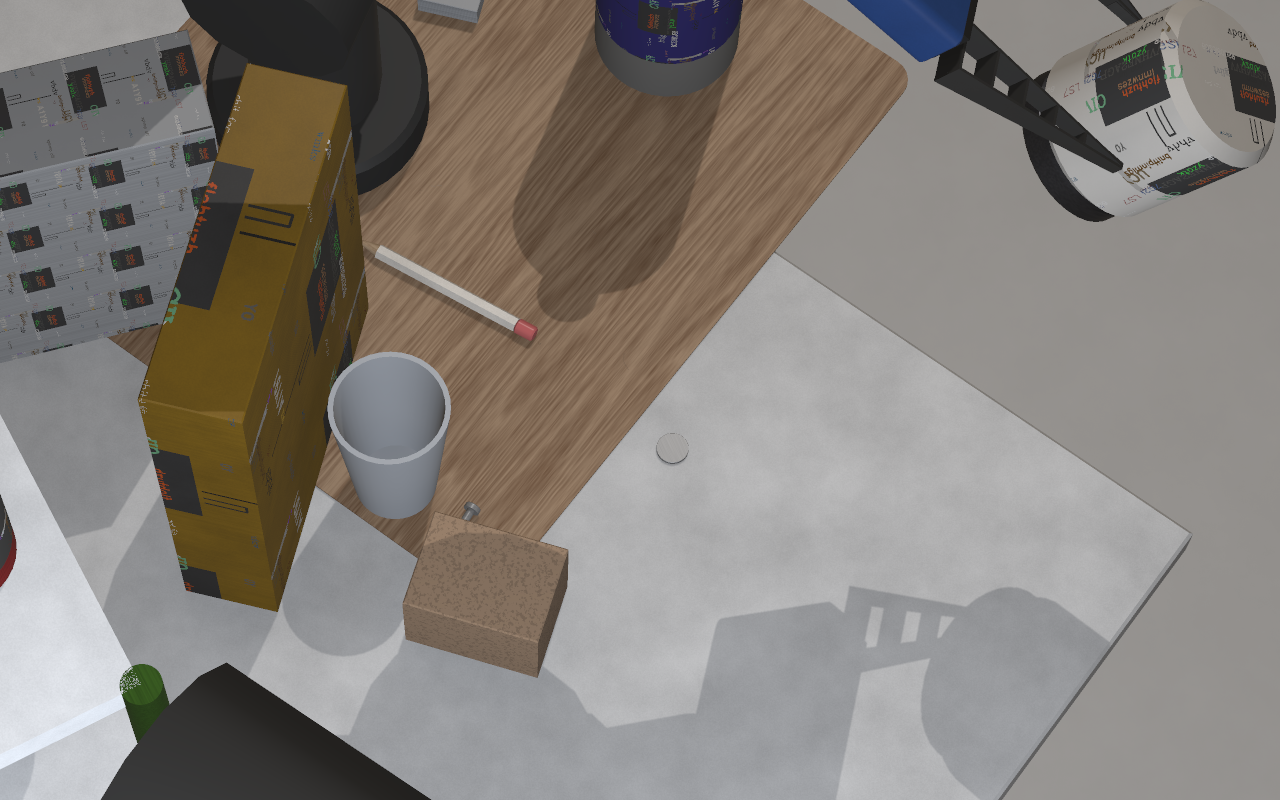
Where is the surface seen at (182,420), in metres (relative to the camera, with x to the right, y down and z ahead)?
(-0.227, 0.010, 1.725)

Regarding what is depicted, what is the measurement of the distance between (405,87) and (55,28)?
225 mm

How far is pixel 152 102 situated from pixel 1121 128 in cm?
51.3

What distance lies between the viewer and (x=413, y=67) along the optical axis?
2059 mm

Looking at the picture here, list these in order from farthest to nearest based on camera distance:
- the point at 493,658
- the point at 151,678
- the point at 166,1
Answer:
the point at 166,1 > the point at 493,658 > the point at 151,678

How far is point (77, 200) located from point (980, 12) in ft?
4.257

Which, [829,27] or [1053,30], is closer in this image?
[829,27]

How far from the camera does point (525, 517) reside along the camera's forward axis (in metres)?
1.983

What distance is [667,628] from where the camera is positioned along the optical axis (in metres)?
1.960

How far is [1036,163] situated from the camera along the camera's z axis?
174.8cm

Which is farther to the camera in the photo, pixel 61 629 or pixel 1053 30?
pixel 1053 30

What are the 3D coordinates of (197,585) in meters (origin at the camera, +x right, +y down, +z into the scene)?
(-0.248, 0.104, 1.945)

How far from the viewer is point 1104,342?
286.9 centimetres

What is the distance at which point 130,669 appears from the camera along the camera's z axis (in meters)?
1.509

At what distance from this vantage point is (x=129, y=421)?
2.001 m

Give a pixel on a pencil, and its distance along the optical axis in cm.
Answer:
(452,290), 203.0 cm

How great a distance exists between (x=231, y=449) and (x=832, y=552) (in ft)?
1.310

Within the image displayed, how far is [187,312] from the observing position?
173.2 cm
